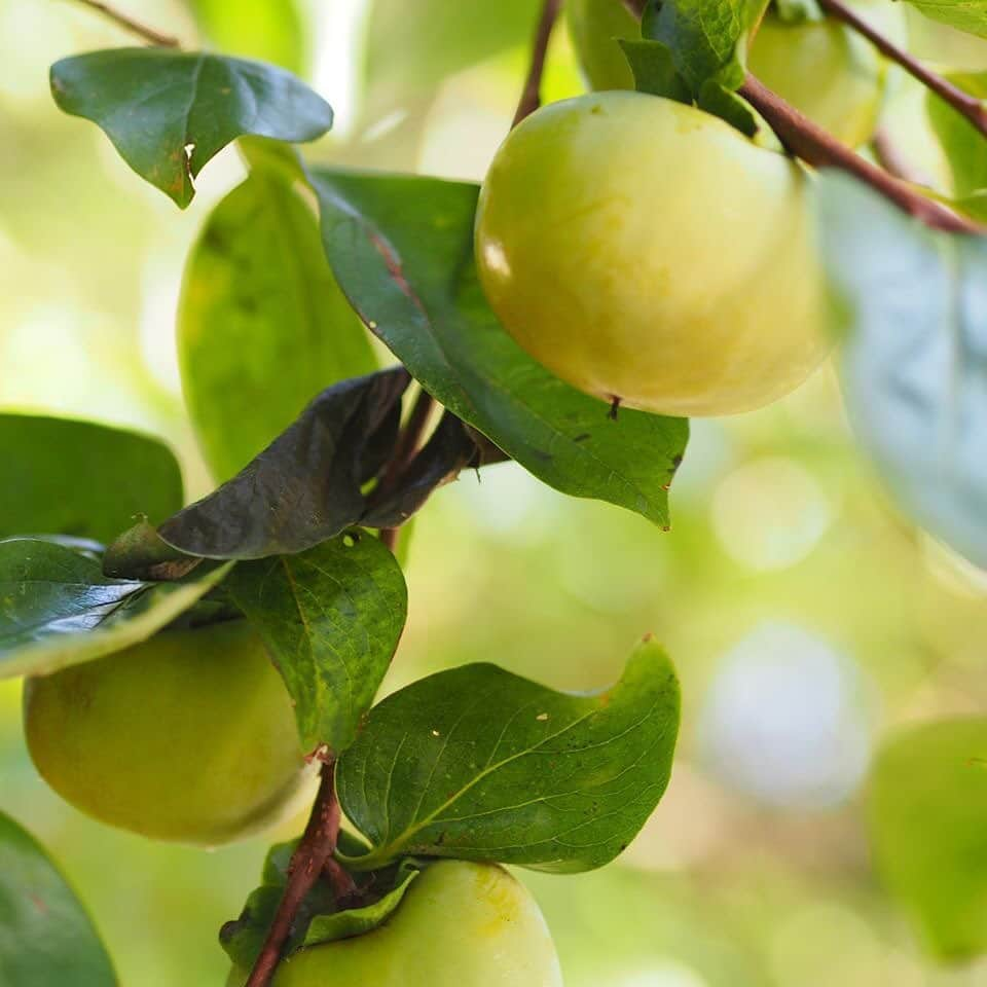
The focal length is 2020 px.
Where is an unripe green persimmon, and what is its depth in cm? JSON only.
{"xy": [652, 256], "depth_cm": 33.1}
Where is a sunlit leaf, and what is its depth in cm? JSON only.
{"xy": [513, 767], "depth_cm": 38.3}
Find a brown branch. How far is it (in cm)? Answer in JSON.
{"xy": [845, 157], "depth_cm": 34.0}
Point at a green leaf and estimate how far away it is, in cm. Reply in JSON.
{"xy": [474, 349], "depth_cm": 40.5}
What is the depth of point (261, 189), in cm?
50.8
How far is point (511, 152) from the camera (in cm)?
34.7
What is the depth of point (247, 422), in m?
0.511
